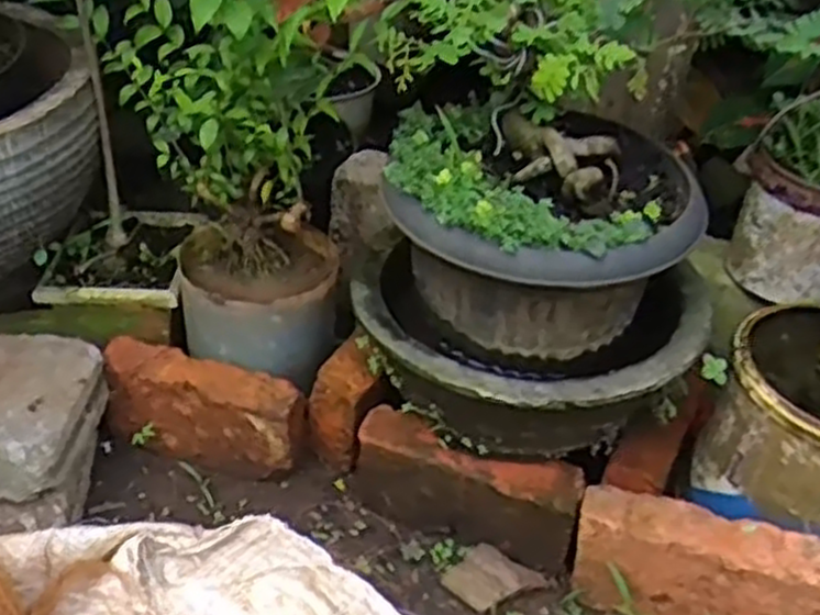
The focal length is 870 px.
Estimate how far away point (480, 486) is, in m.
0.74
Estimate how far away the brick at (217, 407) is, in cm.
83.5
